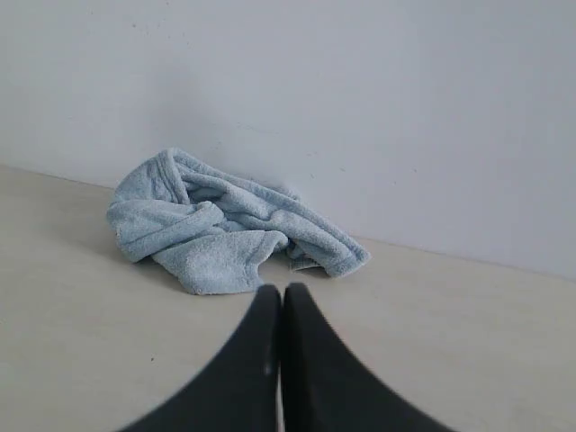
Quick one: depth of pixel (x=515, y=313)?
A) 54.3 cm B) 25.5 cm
A)

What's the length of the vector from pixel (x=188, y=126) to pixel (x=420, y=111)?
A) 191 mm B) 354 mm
B)

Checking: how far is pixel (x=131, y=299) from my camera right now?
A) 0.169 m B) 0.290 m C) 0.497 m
C)

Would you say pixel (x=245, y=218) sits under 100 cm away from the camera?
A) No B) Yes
B)

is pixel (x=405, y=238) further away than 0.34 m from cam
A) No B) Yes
B)

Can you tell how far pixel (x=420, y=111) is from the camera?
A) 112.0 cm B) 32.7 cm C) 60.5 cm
C)

